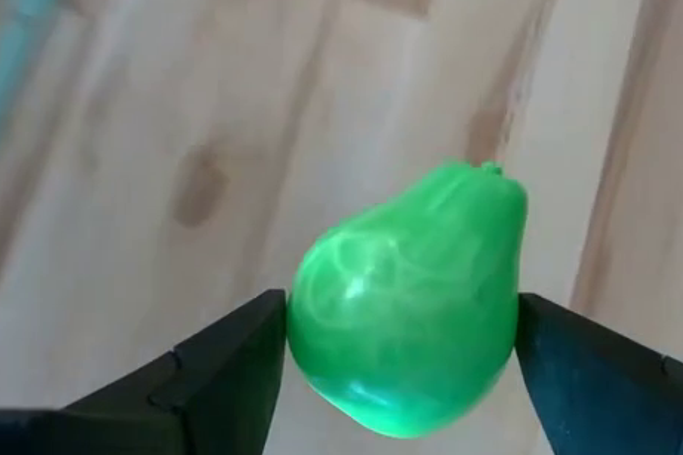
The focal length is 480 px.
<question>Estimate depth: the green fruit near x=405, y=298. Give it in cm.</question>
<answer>8.7 centimeters.</answer>
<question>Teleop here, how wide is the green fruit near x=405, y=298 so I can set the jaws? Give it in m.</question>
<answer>0.049 meters.</answer>
